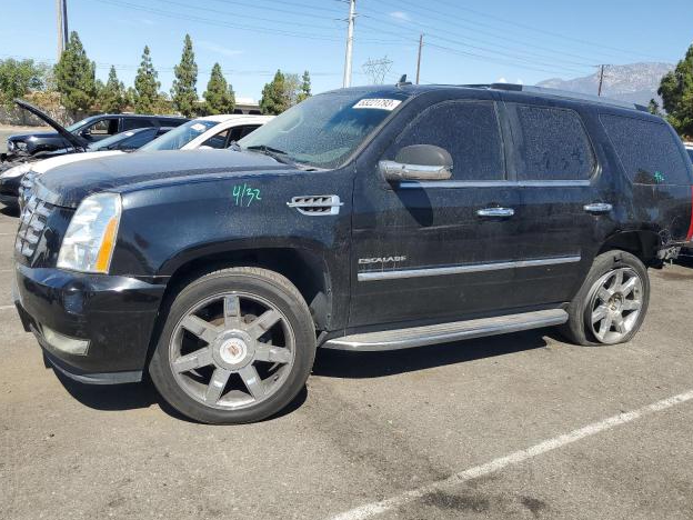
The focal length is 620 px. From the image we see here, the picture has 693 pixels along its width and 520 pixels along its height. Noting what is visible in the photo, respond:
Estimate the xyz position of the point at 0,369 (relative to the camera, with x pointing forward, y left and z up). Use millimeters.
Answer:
(3959, 2207, -698)

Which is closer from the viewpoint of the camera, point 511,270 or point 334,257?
point 334,257

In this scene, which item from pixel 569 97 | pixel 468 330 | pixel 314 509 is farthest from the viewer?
pixel 569 97

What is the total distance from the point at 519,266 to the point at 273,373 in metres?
1.90

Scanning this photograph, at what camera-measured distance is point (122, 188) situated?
3.08 meters

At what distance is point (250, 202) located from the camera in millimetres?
3277

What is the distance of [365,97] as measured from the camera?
4.21 metres

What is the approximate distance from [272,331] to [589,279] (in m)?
2.74

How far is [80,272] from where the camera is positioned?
3020 mm

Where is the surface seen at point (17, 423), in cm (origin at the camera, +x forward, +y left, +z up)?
(328, 174, -87)

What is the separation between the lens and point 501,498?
114 inches

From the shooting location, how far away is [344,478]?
2.97 meters

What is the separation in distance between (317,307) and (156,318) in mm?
966

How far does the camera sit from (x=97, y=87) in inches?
2194

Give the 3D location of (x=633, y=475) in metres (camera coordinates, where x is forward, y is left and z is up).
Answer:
(3.18, -1.48, -1.11)

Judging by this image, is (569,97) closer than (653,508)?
No

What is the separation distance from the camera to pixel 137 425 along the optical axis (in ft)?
11.0

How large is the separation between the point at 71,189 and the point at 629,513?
10.3 feet

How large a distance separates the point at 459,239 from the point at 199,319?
5.62 feet

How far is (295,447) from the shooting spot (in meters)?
3.23

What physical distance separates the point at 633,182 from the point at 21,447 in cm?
462

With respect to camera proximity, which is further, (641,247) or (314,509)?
(641,247)

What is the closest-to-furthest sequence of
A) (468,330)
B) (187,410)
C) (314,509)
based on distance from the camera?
(314,509) < (187,410) < (468,330)
